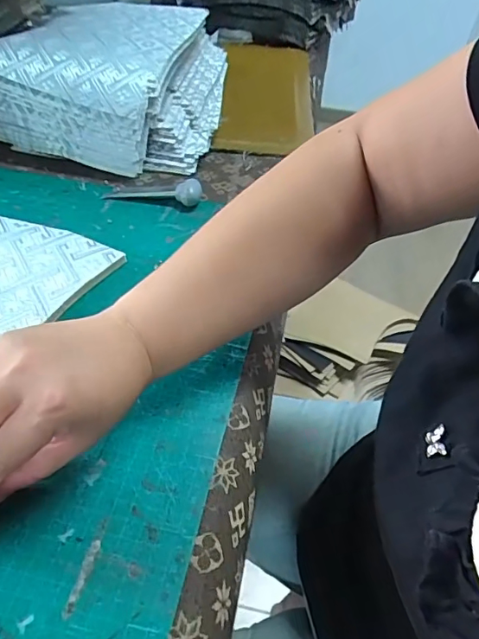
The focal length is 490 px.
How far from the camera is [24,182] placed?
20.66 inches

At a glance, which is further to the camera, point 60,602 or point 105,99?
point 105,99

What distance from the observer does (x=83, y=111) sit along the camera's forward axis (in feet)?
1.70

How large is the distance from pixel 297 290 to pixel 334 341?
72.6 centimetres

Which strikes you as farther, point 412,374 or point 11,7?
point 11,7

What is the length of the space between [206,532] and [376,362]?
868 mm

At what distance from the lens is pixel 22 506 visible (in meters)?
0.27

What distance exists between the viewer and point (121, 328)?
0.29 meters

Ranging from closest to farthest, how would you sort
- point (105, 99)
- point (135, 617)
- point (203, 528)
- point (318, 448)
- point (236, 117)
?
point (135, 617) → point (203, 528) → point (318, 448) → point (105, 99) → point (236, 117)

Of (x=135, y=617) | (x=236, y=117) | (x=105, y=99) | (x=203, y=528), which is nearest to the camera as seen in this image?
(x=135, y=617)

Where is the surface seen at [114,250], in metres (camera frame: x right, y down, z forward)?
(-0.110, -0.060, 0.428)

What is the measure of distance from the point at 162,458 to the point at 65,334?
96 mm

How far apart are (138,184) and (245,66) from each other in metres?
0.46

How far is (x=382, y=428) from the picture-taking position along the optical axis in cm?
24.9

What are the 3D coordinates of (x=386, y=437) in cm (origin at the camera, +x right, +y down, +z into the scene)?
(7.4, 6.0, 24.5)

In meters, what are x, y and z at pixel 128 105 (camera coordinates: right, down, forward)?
(-0.117, -0.224, 0.518)

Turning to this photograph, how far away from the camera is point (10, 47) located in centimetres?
54.8

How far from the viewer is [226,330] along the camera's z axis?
1.070ft

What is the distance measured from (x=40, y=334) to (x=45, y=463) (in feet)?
0.23

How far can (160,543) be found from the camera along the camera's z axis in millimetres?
261

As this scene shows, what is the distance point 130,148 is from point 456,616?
20.08 inches

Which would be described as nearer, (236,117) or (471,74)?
(471,74)

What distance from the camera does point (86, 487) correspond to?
0.920 feet
